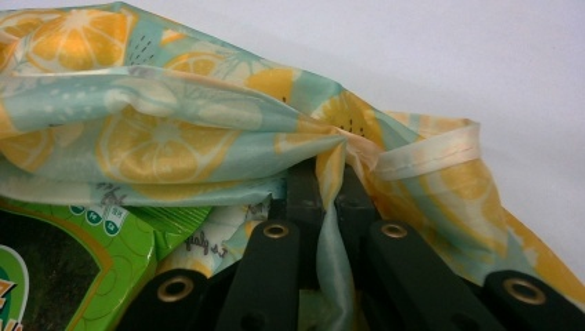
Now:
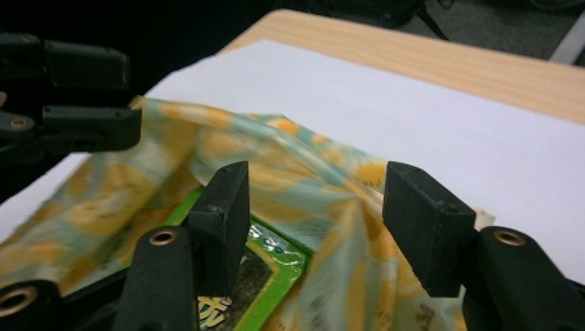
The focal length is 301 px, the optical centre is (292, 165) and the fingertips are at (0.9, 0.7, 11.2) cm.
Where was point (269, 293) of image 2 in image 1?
[91, 312]
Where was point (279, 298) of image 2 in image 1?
[110, 317]
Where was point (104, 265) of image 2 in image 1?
out of view
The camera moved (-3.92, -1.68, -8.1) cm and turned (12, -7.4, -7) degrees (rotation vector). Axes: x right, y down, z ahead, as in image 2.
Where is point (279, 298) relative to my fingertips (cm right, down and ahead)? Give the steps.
Same point in image 1: (110, 317)
Lens distortion: small
Corrected for the turn = (110, 317) rotated by (-12, 7.4, 7) degrees = (119, 367)
Shift in x = 119 − 279 = -160 px
Pixels from centre = 119 − 292 = -173 px
Depth = (focal length × move right − pixels from centre × move ahead) ÷ shift = (301 × (-3.92) − (-173) × (-8.1)) ÷ (-160) = (-1179.92 − 1401.3) ÷ (-160) = -2581.22 ÷ (-160) = 16.1 cm
Right of the camera = (x − centre x) × depth ÷ focal length = (279 − 292) × 16.1 ÷ 301 = -0.7 cm
Down from the camera = (y − centre y) × depth ÷ focal length = (298 − 165) × 16.1 ÷ 301 = 7.1 cm
Offset = (right, down, depth) − fingertips = (-0.7, 7.1, 16.1) − (0.9, 0.7, 11.2) = (-1.6, 6.4, 4.9) cm
Would closing now pinch that exact spot? no
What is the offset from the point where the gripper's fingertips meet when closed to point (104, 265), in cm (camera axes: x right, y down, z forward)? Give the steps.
Same point in image 1: out of view, so can't triangulate
Depth ≈ 20.5 cm
Right of the camera = (x − centre x) × depth ÷ focal length = (104 − 292) × 20.5 ÷ 301 = -12.8 cm
Down from the camera = (y − centre y) × depth ÷ focal length = (265 − 165) × 20.5 ÷ 301 = 6.8 cm
Offset = (right, down, depth) − fingertips = (-12.8, 6.8, 20.5) − (0.9, 0.7, 11.2) = (-13.7, 6.1, 9.3) cm
Would closing now pinch that exact spot? no
